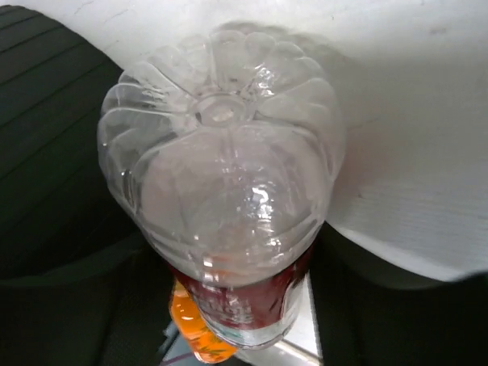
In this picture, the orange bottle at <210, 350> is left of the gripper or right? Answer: Left.
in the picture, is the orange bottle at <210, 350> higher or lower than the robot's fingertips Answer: Lower.
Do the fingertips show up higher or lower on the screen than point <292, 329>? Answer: Higher.
